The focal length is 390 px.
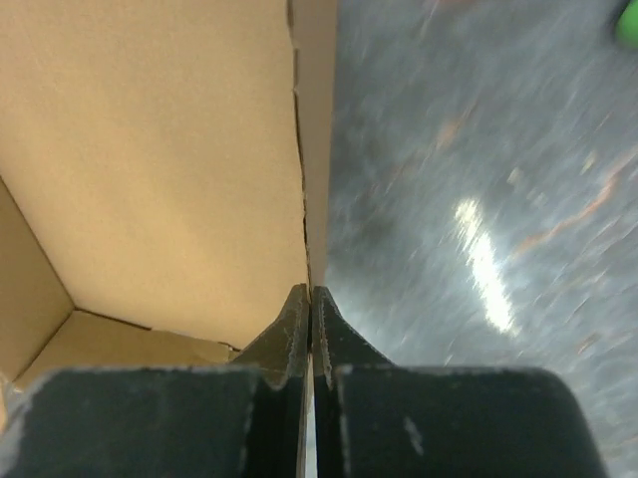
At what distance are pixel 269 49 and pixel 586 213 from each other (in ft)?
0.807

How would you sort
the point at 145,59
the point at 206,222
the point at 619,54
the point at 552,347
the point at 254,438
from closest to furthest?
the point at 254,438 < the point at 145,59 < the point at 206,222 < the point at 619,54 < the point at 552,347

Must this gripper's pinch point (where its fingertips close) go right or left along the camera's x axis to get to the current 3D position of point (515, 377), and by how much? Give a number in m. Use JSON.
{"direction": "right", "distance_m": 0.019}

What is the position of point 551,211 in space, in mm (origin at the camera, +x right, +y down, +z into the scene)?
(167, -20, 275)

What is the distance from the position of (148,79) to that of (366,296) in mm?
224

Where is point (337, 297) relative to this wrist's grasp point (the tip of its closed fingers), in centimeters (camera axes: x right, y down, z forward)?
(1.9, 2.7, 17.8)

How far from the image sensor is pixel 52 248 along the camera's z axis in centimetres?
24.8

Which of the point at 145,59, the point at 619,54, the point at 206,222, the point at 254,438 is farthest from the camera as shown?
the point at 619,54

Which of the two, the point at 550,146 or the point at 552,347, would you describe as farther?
the point at 552,347

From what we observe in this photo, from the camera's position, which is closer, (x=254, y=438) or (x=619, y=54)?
(x=254, y=438)

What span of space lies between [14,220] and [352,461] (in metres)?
0.274

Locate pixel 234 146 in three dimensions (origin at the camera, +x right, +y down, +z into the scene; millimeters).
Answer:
(-37, -42, 175)

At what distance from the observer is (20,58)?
173 mm

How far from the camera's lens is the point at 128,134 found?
18.4cm

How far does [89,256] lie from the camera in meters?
0.245

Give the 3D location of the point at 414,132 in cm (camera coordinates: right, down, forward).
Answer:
(7.2, -7.9, 28.8)

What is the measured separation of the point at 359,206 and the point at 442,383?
279 millimetres

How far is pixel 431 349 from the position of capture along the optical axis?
31.6cm

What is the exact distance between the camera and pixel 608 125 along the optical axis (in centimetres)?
25.7

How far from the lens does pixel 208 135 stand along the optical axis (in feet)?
0.572

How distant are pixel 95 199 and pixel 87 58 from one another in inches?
3.08

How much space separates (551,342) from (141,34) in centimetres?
32.5

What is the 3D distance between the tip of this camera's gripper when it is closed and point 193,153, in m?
0.089

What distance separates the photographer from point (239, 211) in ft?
0.643

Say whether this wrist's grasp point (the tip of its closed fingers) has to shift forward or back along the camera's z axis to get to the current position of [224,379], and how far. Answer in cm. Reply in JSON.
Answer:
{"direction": "back", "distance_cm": 11.6}

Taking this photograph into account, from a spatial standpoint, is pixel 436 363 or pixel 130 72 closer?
pixel 130 72

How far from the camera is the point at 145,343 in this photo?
0.879 ft
